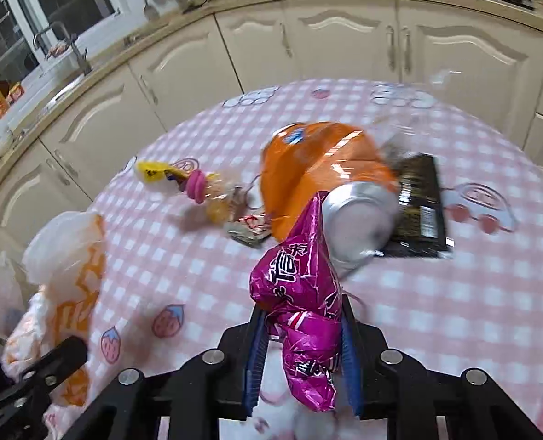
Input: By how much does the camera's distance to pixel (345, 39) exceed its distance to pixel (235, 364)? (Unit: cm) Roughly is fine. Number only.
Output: 64
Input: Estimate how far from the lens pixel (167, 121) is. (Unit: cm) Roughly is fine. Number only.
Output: 109
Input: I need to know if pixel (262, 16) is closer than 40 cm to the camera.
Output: No.
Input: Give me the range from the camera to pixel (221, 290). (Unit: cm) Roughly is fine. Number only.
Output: 20
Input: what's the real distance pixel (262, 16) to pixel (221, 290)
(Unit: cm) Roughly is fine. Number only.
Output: 102
